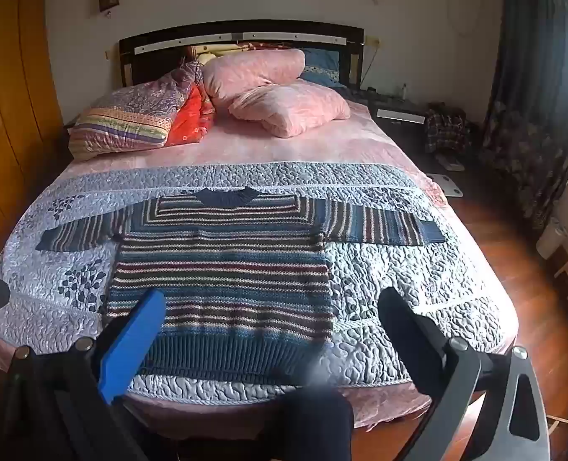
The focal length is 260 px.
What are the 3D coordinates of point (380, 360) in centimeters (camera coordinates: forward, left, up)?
(41.7, -18.3, -24.7)

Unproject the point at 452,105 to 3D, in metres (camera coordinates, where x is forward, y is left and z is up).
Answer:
(1.887, -1.662, 1.187)

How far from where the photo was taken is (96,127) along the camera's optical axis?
82.1 cm

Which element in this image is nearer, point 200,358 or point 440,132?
point 200,358

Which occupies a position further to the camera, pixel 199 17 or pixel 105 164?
pixel 199 17

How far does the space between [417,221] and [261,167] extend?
568 millimetres

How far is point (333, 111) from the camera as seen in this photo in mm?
1182

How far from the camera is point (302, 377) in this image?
0.40 metres

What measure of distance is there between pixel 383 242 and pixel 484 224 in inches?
53.54

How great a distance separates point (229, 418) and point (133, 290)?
1.138 feet

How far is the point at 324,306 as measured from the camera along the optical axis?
51.2 centimetres

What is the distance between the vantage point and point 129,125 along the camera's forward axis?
2.765 ft

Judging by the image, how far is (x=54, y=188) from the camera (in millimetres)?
776

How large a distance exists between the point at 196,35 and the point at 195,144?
115.0cm

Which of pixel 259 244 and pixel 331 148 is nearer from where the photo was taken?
pixel 259 244

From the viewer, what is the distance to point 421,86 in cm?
178.5

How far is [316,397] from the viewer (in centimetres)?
35.6

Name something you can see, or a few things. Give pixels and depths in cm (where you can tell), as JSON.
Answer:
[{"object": "dark curtain", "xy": [535, 90]}, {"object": "sweater", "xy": [225, 263], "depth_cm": 58.1}]
